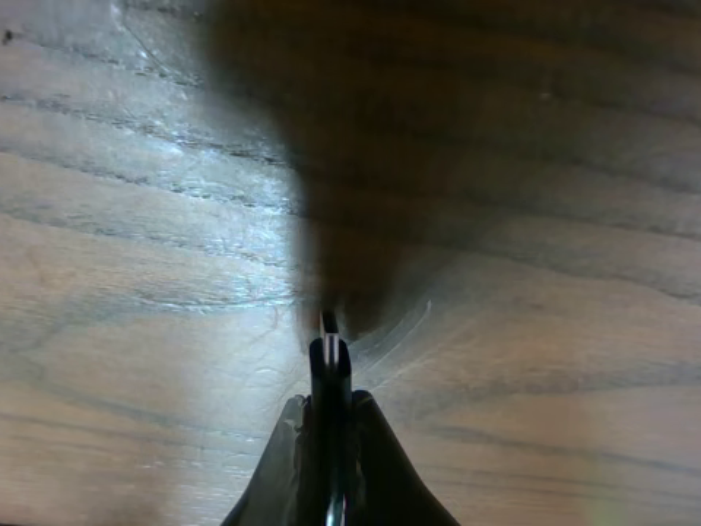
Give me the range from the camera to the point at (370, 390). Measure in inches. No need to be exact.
4 inches.

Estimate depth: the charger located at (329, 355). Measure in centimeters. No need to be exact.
9 centimeters.

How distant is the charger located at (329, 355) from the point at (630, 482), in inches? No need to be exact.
5 inches.

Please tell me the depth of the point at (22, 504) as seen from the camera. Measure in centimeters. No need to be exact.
18 centimeters.

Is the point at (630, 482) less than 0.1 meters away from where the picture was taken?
No.

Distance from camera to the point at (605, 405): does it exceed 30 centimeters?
No.

